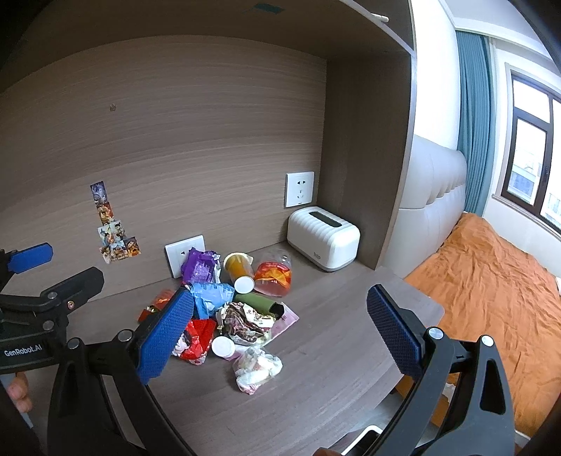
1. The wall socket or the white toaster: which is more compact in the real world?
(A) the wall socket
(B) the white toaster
(A)
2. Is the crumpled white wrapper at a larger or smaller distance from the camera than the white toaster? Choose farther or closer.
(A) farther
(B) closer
(B)
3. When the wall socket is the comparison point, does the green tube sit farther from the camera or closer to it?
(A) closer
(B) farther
(A)
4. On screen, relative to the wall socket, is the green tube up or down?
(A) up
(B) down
(B)
